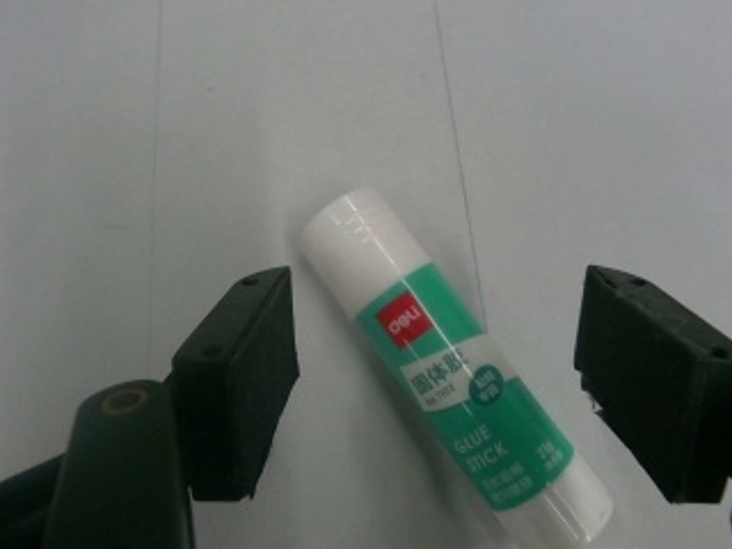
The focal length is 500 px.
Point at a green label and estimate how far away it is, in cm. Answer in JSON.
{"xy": [447, 369], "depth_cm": 11.4}
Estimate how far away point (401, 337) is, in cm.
11.6
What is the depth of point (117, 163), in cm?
14.2
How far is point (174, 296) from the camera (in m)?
0.13
